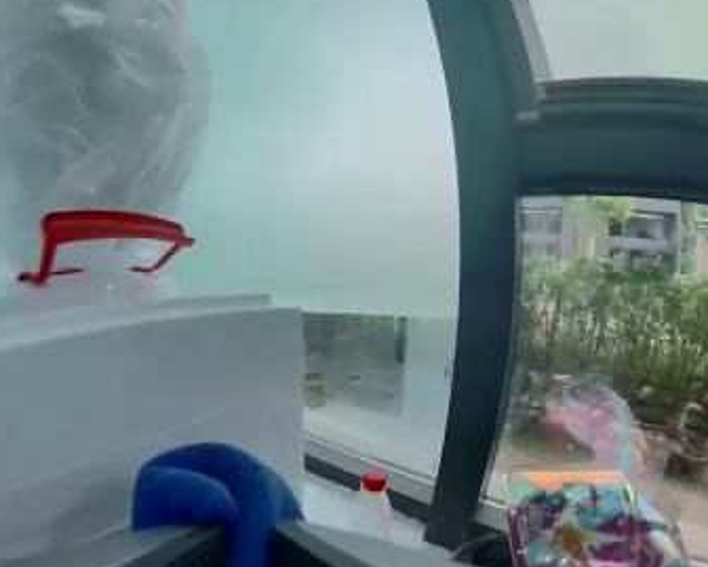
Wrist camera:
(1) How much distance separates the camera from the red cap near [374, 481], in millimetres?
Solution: 368
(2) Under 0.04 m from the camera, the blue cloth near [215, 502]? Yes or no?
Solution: No
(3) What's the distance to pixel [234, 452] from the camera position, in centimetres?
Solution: 9.8
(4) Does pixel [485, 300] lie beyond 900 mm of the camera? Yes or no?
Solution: No
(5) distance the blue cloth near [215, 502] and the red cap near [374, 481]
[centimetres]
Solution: 35.2
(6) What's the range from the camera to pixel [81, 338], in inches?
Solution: 3.6
